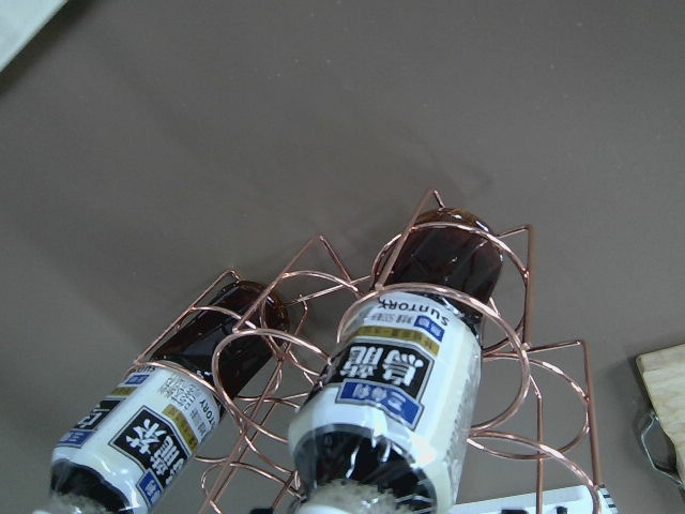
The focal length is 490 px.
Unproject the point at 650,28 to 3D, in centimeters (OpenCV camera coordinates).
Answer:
(15.5, -11.5, 24.9)

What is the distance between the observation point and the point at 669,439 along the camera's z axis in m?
0.420

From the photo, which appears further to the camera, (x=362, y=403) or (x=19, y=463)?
(x=19, y=463)

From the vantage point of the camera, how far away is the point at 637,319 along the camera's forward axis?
0.356 m

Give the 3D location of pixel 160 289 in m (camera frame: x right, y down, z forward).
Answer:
(-0.152, 0.028, 0.409)

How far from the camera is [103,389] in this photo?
50.6 centimetres

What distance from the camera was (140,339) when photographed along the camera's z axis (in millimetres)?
451

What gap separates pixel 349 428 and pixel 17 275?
0.388 m

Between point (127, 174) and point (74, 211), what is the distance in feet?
0.209

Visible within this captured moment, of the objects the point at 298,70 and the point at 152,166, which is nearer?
the point at 298,70

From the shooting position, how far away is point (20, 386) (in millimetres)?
525

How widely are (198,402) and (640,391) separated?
342mm

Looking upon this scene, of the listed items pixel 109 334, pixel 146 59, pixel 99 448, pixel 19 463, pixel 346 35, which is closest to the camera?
pixel 99 448

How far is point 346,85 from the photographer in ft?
0.945

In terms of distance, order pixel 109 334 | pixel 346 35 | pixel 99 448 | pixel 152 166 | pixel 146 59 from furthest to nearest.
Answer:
1. pixel 109 334
2. pixel 152 166
3. pixel 146 59
4. pixel 346 35
5. pixel 99 448

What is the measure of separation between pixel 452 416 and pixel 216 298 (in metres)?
0.231

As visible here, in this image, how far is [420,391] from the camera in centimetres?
17.1

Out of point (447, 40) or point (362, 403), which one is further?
point (447, 40)

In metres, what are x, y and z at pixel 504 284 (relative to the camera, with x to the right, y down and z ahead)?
(0.115, 0.021, 0.356)

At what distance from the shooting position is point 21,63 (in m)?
0.310

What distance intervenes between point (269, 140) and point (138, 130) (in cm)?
8.8

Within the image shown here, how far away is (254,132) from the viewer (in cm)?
31.4
